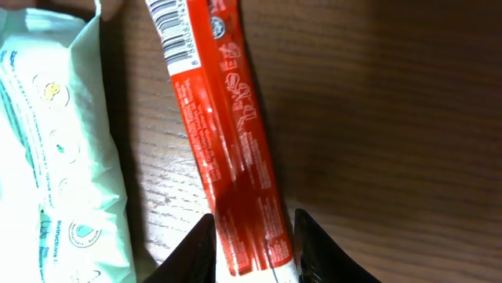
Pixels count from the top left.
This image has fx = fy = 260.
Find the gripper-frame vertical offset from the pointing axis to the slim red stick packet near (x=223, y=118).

Up by 3.9 centimetres

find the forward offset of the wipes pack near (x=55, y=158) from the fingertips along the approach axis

0.9 centimetres

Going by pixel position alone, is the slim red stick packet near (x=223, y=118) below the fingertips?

No

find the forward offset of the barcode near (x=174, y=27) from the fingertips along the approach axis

2.9 centimetres

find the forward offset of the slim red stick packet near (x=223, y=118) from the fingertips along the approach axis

1.9 centimetres

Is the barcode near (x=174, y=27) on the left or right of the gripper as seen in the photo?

Left

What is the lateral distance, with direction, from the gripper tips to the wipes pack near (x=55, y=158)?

Left by 7.0 centimetres

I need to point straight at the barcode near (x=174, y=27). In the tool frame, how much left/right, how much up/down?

Left by 2.7 centimetres / up by 7.0 centimetres

